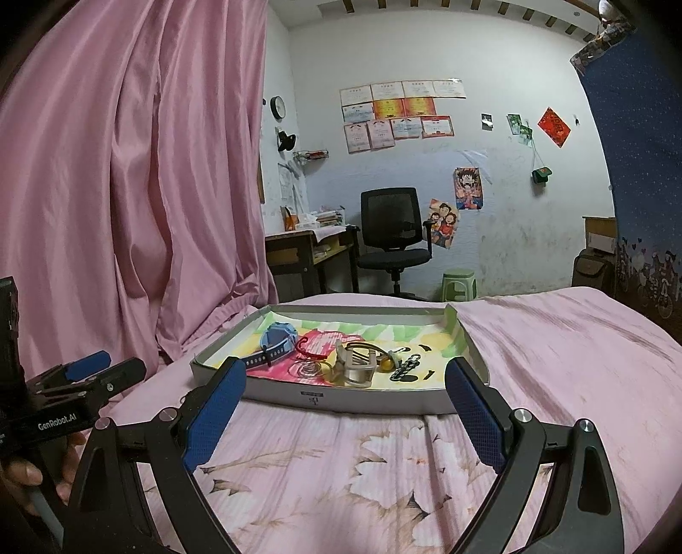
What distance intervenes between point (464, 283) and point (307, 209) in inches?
55.07

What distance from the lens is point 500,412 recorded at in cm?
6.8

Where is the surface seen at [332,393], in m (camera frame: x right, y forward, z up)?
(-0.010, 0.235, -0.100)

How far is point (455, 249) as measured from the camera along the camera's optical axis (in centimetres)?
201.3

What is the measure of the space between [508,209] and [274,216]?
1856mm

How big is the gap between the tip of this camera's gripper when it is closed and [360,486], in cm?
11.5

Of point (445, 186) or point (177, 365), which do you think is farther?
point (445, 186)

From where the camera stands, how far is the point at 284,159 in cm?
174.3

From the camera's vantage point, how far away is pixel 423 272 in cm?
211.3

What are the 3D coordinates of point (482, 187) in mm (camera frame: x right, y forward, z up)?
(1156, 1840, 827)

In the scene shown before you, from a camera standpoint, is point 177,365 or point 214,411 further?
point 177,365

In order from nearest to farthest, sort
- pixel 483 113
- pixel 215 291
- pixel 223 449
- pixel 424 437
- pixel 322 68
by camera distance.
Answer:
pixel 223 449, pixel 424 437, pixel 215 291, pixel 483 113, pixel 322 68

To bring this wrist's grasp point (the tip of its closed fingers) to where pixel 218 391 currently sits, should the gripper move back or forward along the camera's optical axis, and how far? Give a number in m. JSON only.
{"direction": "back", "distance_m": 0.045}

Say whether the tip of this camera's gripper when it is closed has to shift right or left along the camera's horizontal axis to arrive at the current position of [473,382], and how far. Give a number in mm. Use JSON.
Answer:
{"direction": "right", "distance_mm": 49}

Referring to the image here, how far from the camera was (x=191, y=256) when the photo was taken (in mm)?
781

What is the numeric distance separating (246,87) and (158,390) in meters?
1.36

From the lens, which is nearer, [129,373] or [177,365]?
[129,373]

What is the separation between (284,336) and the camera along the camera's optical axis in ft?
1.18

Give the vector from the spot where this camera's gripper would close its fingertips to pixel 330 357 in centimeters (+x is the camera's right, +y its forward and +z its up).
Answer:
(-1.7, 22.7, -6.1)

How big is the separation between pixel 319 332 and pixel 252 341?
11.5 centimetres

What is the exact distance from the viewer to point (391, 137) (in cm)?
190.9

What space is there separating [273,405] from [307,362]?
0.10 meters

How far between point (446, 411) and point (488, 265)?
83.14 inches

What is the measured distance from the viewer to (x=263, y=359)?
31.8 centimetres

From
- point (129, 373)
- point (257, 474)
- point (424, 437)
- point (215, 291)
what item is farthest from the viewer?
point (215, 291)

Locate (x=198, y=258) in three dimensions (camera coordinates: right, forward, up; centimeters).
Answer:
(-49.9, 80.8, 10.1)

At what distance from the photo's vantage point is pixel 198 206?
792 millimetres
